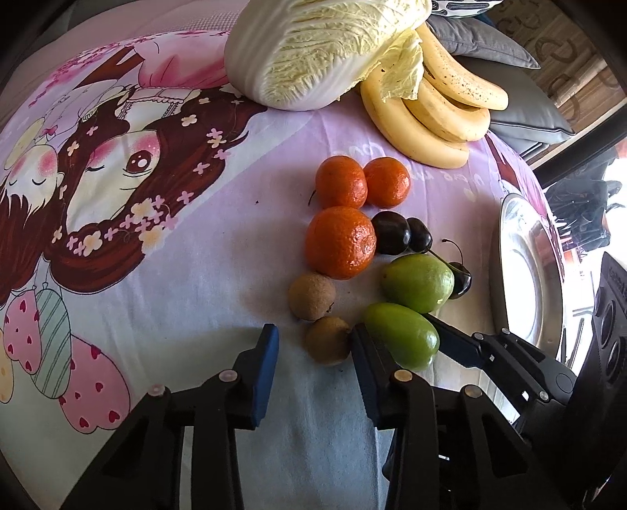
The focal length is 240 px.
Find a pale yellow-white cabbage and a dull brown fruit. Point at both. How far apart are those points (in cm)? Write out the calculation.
Pale yellow-white cabbage: at (277, 68), depth ≈ 11.6 cm
Dull brown fruit: at (325, 344), depth ≈ 11.7 cm
Offset across the image ≈ 17.2 cm
Depth offset = 11.7 − 11.6 = 0.1 cm
Total distance = √(offset across the image² + depth offset²) = √(17.2² + 0.1²) = 17.2 cm
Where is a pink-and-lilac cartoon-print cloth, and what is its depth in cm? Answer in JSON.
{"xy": [155, 213], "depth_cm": 12.1}
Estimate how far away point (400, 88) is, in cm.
11.6
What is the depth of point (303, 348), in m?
0.128
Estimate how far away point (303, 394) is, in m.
0.121
